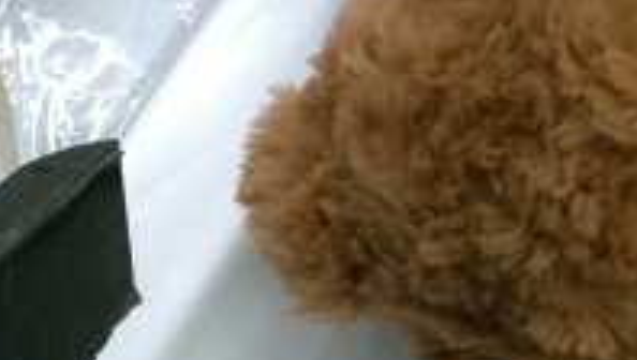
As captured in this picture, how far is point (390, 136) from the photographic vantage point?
4.83 inches

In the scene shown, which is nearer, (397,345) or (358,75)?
(358,75)

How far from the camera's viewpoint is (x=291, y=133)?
0.162 metres

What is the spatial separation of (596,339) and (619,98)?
37 mm

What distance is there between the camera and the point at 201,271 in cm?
23.5

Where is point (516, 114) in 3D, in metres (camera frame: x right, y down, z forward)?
(0.032, -0.011, 0.109)

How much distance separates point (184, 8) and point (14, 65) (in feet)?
0.240

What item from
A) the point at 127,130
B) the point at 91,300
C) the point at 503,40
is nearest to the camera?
the point at 91,300

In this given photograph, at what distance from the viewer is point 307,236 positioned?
0.156 metres

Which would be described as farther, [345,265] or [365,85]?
[345,265]

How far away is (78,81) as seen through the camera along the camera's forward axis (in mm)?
283

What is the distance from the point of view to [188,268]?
0.237m

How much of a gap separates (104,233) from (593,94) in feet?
0.235

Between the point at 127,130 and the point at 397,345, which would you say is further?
the point at 127,130

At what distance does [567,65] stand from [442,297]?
0.155ft

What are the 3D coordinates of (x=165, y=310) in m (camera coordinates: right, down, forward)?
(-0.048, 0.041, 0.231)

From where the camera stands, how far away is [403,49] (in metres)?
0.120

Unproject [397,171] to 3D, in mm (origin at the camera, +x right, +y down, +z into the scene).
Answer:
(14, -2, 123)

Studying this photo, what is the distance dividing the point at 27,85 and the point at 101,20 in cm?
4.0

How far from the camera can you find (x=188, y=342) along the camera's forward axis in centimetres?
22.5

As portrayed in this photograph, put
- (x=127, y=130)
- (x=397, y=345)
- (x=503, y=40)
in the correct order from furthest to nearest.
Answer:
(x=127, y=130) > (x=397, y=345) > (x=503, y=40)

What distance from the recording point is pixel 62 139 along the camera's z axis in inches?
10.65

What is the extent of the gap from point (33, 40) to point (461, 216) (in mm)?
241
